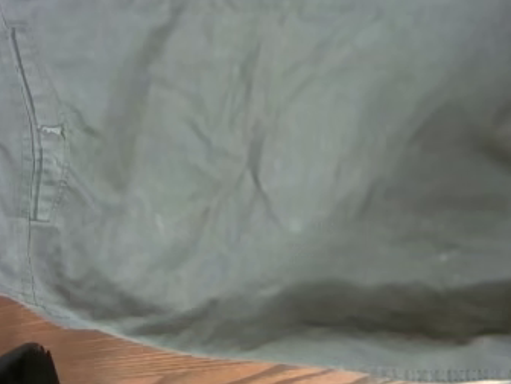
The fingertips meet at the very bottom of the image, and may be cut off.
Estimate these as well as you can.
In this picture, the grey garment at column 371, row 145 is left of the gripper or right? Right
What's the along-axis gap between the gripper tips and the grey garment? 7.4 in
